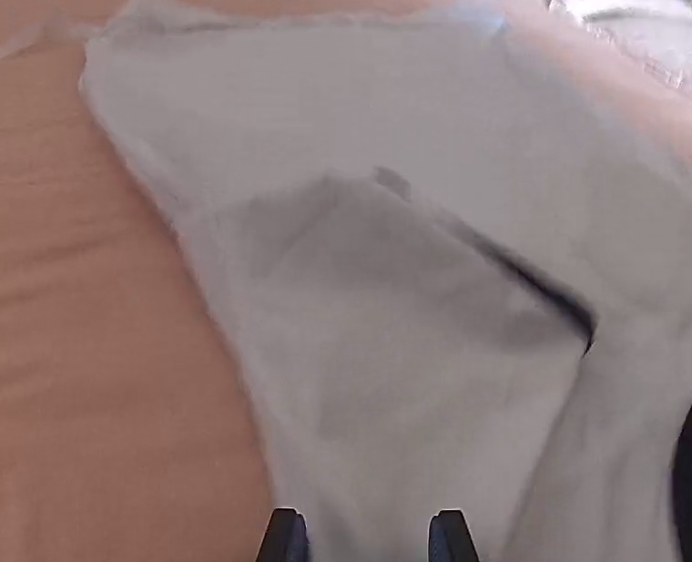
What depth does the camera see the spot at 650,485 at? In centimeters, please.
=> About 14.9 centimeters.
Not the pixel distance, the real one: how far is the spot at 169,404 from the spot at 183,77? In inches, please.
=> Around 8.6 inches, point to point.
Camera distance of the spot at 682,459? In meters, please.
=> About 0.157 meters from the camera.
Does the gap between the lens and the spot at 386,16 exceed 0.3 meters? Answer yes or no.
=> Yes.
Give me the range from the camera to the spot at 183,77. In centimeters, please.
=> It's 30.2 centimeters away.
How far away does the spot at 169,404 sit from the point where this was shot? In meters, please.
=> Depth: 0.154 meters.
